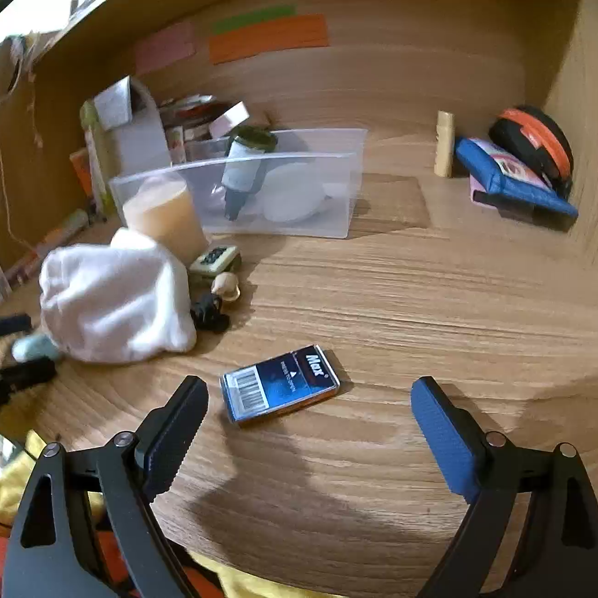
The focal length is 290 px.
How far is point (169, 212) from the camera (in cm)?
17.0
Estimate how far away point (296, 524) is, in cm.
8.1
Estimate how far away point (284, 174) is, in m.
0.198
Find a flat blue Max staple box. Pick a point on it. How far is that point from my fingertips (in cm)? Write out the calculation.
Where the fingertips would meet: at (310, 384), depth ≈ 12.9 cm
Flat blue Max staple box: at (280, 391), depth ≈ 11.8 cm
Ahead = object depth − fingertip depth = 11.8 − 12.9 = -1.1 cm
Right of the fingertips ≈ -1.3 cm
Down from the fingertips ≈ 0.0 cm
Total distance = √(ahead² + right² + down²) = √((-1.1)² + (-1.3)² + 0.0²) = 1.7 cm
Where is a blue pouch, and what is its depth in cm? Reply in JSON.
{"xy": [510, 184], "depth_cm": 21.1}
